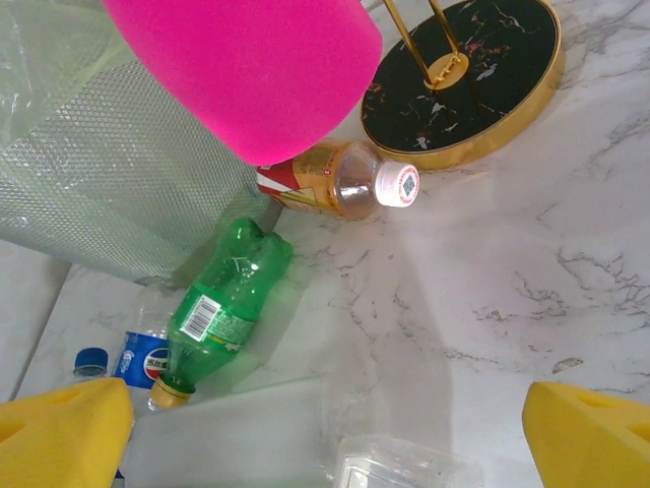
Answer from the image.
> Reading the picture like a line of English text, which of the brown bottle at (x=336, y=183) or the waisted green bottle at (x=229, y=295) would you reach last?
the brown bottle
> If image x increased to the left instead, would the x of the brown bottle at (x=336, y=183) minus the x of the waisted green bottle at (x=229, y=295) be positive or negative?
negative
